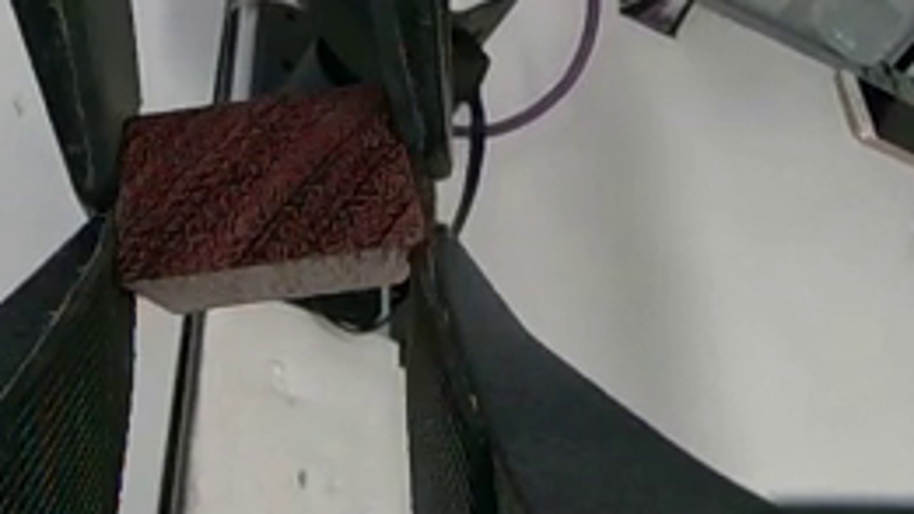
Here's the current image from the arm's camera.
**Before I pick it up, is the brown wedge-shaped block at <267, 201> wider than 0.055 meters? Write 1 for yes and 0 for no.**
0

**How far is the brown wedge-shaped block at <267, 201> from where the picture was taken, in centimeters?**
about 13.6 centimeters

